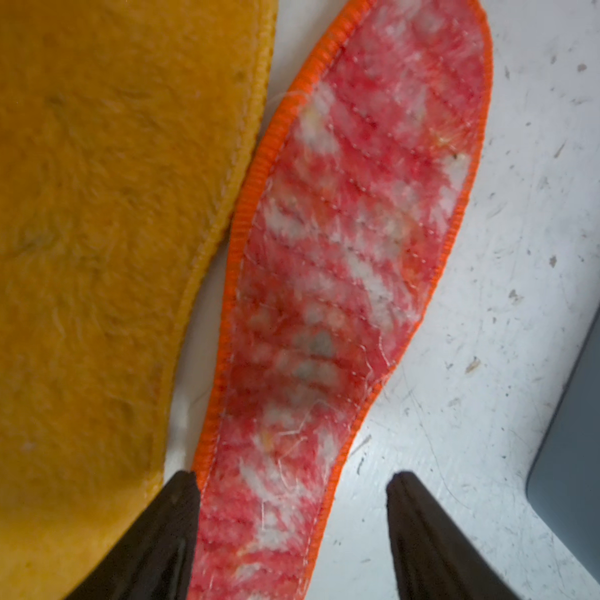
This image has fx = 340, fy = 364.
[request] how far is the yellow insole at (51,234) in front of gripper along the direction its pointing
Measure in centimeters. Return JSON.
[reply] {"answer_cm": 1.5}
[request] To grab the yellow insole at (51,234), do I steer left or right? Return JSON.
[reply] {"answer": "left"}
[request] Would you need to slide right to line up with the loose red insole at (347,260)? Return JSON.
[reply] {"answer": true}
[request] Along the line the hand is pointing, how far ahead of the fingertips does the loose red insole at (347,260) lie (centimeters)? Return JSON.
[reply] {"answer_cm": 3.8}
